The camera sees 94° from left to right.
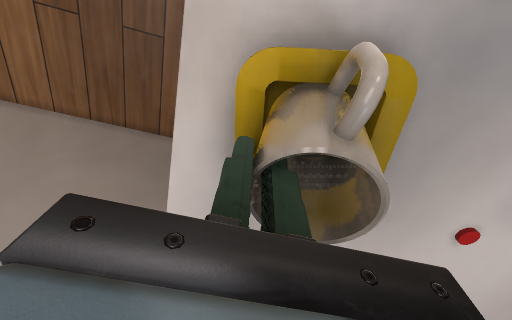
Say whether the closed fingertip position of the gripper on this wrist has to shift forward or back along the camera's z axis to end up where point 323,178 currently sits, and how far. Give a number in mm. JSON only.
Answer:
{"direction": "forward", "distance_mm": 38}

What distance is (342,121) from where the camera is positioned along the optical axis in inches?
4.42

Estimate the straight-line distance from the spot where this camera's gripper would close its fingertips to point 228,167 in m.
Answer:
0.044

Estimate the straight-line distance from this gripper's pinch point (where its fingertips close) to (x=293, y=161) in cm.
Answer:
6.4

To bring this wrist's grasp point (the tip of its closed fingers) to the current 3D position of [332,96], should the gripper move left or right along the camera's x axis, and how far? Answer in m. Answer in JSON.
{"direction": "right", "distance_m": 0.048}

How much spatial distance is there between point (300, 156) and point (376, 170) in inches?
4.22

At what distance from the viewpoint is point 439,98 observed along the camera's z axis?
0.200m

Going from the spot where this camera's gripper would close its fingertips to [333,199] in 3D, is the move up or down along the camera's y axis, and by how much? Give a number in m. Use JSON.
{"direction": "down", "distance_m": 0.032}

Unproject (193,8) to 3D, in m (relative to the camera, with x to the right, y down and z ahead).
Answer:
(-0.043, -0.104, 0.165)

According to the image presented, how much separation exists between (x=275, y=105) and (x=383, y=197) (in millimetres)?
96

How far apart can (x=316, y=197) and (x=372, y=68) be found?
10.1 cm

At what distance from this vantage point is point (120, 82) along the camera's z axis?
92.8 cm

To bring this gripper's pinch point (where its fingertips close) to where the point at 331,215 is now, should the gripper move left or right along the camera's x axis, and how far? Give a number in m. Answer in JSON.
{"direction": "right", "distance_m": 0.049}

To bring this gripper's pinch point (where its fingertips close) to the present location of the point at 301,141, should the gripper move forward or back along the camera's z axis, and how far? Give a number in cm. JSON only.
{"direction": "back", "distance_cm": 3.9}

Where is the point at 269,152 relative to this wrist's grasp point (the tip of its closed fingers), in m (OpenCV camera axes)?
(0.005, 0.000, -0.032)

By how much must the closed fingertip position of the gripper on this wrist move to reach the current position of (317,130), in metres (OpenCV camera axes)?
(0.029, -0.010, -0.033)

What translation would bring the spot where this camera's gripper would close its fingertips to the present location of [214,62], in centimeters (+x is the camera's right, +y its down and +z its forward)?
(-3.3, -7.0, 3.1)

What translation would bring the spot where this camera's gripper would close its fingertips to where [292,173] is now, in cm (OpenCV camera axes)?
(1.7, 1.1, -3.1)

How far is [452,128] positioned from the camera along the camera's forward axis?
0.703 ft

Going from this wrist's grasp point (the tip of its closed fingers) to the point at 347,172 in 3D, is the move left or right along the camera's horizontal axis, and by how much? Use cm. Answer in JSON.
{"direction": "right", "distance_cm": 6.6}
